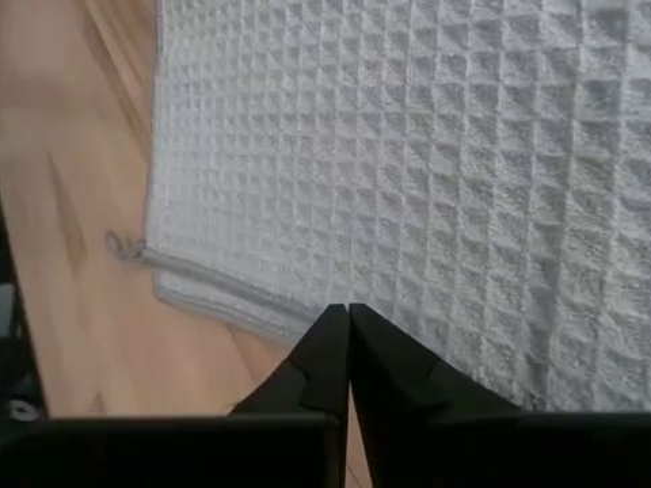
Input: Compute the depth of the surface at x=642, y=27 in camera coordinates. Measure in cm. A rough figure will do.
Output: Depth: 8 centimetres.
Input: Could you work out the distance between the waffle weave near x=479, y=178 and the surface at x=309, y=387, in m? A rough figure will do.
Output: Close to 0.06 metres.
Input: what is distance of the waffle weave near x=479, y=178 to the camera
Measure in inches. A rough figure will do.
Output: Roughly 4 inches.
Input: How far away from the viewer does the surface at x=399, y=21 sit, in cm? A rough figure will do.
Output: It's about 11 centimetres away.
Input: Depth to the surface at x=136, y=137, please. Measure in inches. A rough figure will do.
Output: Estimated at 8 inches.
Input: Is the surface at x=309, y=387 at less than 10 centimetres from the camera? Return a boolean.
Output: True
